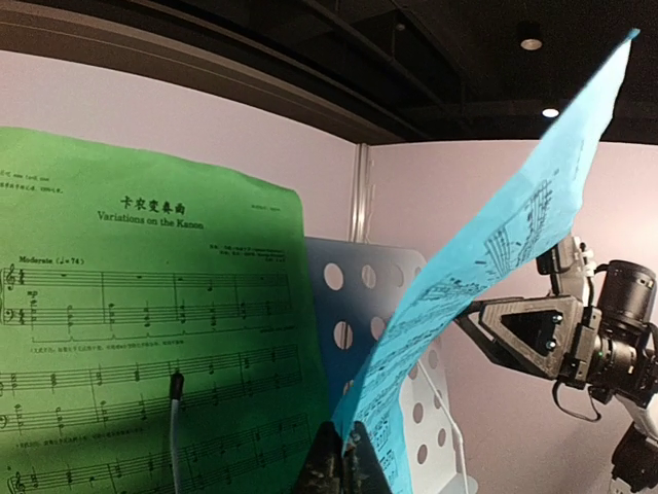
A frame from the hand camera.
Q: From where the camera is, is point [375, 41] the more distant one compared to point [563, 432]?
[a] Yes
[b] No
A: [a]
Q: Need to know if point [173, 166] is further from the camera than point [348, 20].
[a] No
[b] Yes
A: [a]
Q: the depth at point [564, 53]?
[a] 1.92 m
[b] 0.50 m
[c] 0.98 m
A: [a]
